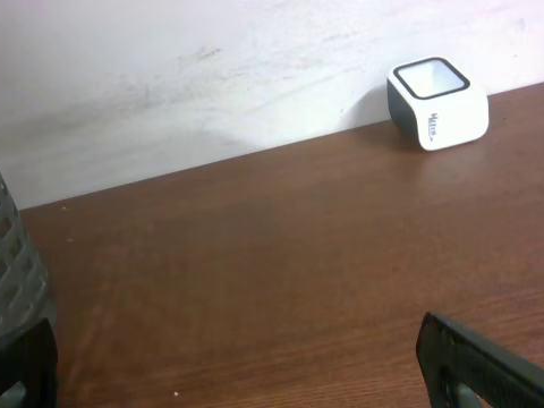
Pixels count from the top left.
Need depth of the spot at pixel column 183, row 26 from the camera.
Roughly 52.0 centimetres
Find the depth of the spot at pixel column 457, row 236.
Roughly 35.6 centimetres
Give me the direct distance from the spot at pixel column 223, row 185 to the spot at pixel column 183, row 26.
Roughly 23.6 centimetres
